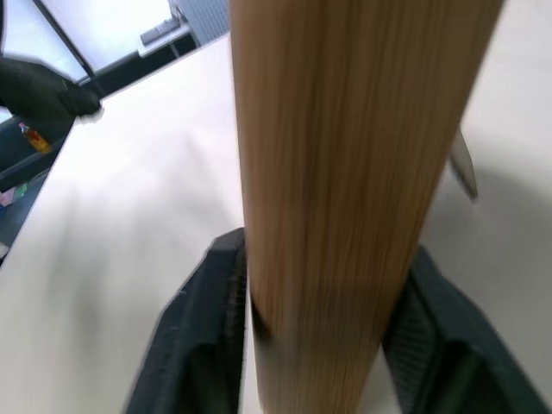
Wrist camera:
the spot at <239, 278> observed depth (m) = 0.071
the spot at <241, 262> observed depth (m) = 0.075
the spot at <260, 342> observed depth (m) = 0.080
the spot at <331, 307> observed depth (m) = 0.065
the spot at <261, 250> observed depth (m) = 0.062
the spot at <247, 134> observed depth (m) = 0.055
